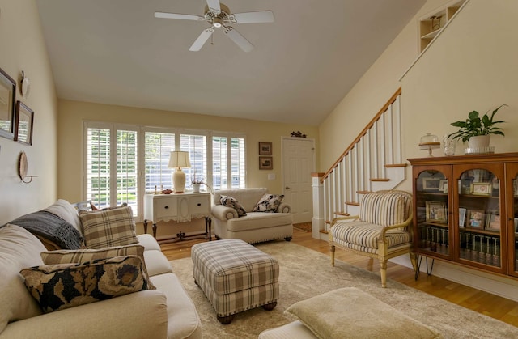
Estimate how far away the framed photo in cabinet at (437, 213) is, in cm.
270.5
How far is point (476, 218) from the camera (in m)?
2.393
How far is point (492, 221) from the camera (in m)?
2.271
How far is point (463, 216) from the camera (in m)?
2.459
